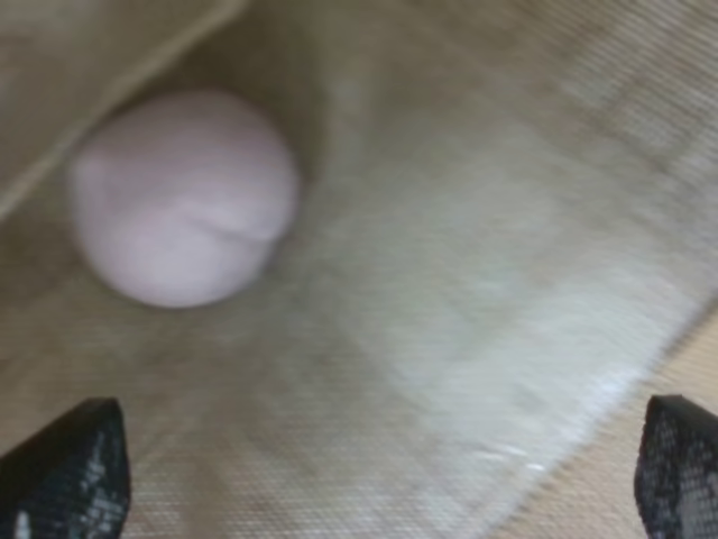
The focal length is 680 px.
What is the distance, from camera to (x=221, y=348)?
0.803 feet

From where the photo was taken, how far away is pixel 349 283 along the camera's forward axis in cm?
24.2

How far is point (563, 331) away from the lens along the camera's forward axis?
0.790 feet

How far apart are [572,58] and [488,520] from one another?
163mm

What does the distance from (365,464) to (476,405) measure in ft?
0.145

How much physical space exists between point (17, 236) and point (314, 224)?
10.7 centimetres

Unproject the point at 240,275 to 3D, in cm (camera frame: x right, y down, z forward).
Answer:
(-4.0, 0.2, 22.4)

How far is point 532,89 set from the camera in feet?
0.785

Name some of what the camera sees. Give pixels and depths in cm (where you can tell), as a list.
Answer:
- pale pink peach [185, 197]
- bag [471, 282]: 24.1 cm

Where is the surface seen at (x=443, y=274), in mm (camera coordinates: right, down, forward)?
(29, 1, 241)

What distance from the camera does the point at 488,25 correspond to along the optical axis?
0.787ft

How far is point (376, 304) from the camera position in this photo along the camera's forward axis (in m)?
0.242

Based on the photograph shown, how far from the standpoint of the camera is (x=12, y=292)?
249mm

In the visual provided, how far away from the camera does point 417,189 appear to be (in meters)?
0.242

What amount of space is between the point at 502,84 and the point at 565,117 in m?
0.025
